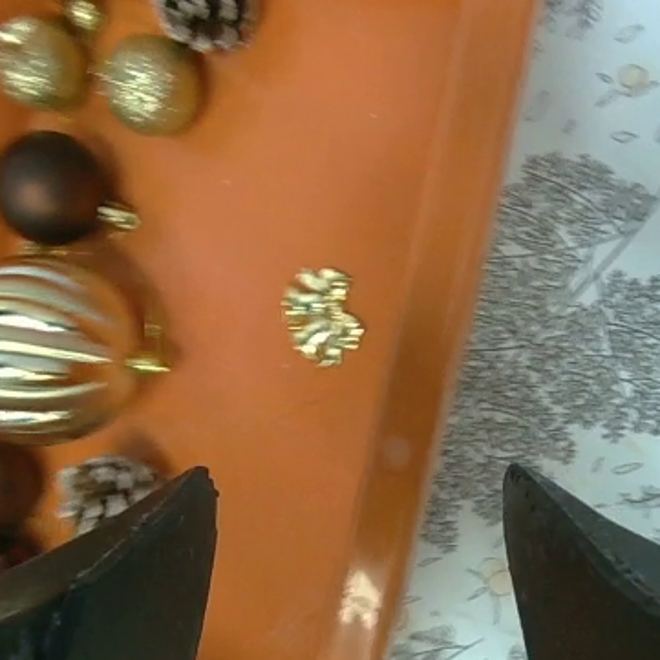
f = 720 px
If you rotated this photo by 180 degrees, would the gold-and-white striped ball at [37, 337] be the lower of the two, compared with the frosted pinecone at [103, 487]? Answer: Yes.
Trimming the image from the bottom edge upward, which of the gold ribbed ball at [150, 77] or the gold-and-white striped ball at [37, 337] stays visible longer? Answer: The gold ribbed ball.
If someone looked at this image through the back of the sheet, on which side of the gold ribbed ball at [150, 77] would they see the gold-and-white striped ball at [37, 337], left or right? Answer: Right.
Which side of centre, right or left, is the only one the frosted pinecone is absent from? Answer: Right.
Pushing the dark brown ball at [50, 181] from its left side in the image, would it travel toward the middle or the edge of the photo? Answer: The middle.
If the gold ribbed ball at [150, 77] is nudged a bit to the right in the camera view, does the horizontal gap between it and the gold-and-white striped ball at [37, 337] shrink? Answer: No.
